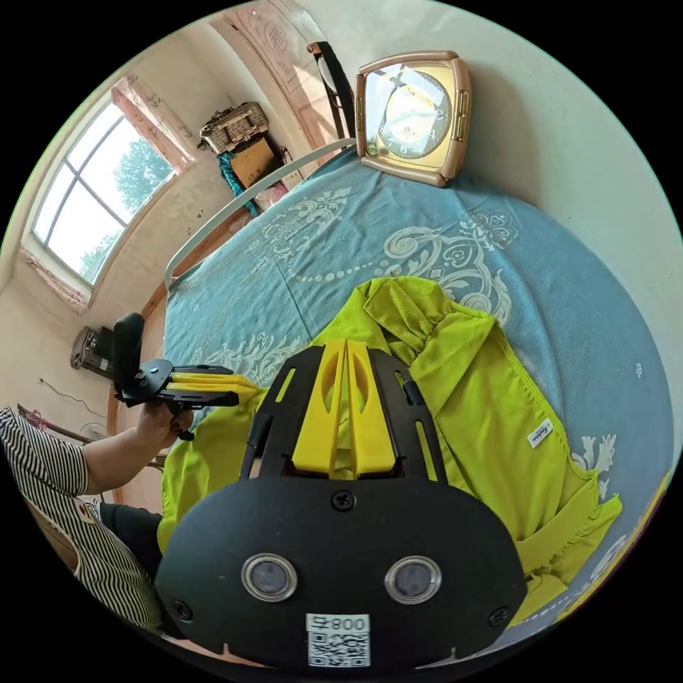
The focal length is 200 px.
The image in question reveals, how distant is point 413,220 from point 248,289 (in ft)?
1.078

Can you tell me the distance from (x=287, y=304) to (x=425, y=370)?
8.79 inches

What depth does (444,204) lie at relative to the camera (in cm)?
27.5

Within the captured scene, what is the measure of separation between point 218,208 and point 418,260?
8.247 feet

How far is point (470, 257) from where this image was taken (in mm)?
226

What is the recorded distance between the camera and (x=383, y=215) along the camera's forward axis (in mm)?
313

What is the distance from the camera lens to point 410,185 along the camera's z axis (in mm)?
326

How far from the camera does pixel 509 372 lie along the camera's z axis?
16.1cm

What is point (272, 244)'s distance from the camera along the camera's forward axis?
393 millimetres

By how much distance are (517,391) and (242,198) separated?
720mm

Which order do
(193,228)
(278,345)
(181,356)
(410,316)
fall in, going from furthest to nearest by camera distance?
(193,228) > (181,356) > (278,345) > (410,316)

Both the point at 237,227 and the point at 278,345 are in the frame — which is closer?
the point at 278,345

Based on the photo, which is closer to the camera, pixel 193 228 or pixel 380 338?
pixel 380 338

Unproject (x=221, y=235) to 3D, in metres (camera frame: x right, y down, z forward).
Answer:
(-1.428, -1.299, 1.855)

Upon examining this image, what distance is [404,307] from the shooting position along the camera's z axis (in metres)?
0.202

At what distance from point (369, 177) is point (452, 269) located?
0.363 meters

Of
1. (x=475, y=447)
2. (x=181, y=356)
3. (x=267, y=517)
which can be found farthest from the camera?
(x=181, y=356)

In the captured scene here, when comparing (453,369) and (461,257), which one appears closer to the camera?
(453,369)

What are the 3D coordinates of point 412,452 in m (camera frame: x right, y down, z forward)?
(0.024, 0.036, 0.061)

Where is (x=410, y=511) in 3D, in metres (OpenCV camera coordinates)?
(0.018, 0.044, 0.041)

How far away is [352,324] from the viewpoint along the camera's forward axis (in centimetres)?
21.5

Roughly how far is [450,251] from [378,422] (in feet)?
0.888

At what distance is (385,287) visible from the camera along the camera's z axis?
0.685ft
